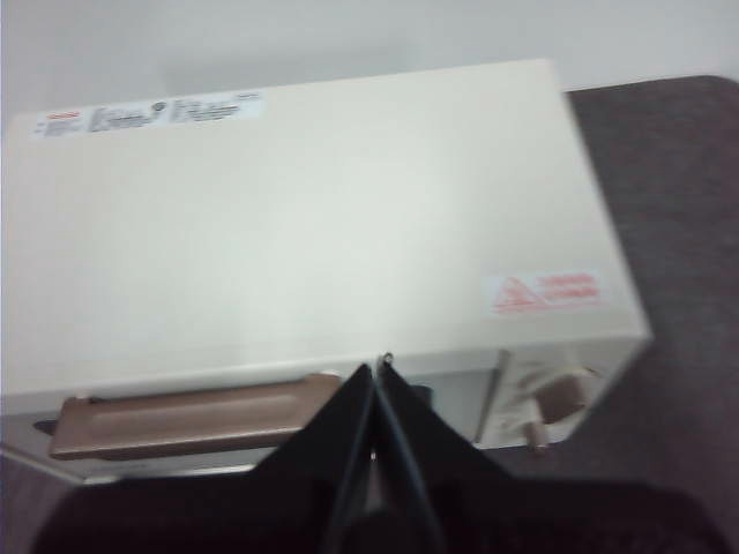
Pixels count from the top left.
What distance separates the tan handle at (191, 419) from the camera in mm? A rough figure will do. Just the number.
246

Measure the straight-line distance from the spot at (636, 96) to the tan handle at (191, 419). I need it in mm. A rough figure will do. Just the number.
617

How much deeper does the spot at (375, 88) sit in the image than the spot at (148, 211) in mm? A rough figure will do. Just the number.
48

